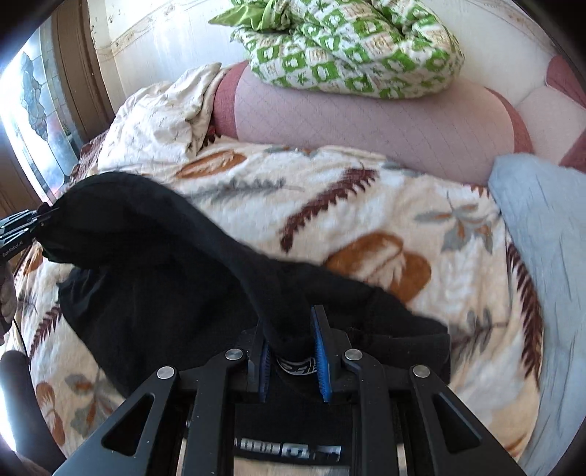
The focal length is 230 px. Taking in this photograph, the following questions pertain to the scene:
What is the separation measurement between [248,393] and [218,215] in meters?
0.285

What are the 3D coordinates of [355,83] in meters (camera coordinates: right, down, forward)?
(0.110, -0.286, 0.289)

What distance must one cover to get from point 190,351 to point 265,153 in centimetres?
39.2

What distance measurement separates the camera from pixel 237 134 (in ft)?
1.537

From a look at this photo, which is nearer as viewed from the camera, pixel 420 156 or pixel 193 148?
pixel 420 156

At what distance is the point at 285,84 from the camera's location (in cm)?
34.3

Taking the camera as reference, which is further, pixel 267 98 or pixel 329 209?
pixel 267 98

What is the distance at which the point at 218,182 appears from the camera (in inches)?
14.41

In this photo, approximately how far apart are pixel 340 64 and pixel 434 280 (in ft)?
1.198

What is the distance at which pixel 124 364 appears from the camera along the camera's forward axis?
0.137m

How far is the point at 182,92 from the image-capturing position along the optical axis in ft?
1.403

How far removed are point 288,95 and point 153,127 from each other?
32.1 cm

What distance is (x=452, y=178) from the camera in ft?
1.141

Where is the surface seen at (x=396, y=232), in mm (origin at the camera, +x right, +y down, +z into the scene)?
(138, -26, 266)

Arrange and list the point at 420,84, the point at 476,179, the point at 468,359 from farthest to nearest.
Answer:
1. the point at 476,179
2. the point at 420,84
3. the point at 468,359

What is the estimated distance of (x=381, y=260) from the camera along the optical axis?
0.243 metres

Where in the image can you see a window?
(40, 121)

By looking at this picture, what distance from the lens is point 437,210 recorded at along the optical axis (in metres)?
0.289

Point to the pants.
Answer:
(153,264)
